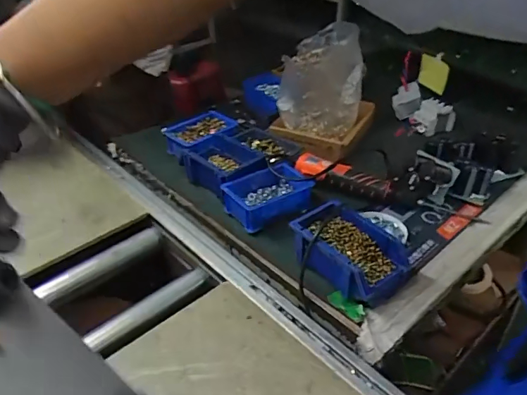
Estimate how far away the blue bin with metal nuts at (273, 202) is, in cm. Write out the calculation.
Edge pixels: (227, 213), (314, 180)
Actual span ≈ 16.8 cm
Span in pixels = √((314 − 227)² + (213 − 180)²) = 93 px
Focal length ≈ 450 px
Distance from the camera = focal length × actual span / span in pixels = 450 × 16.8 / 93 = 81.3 cm
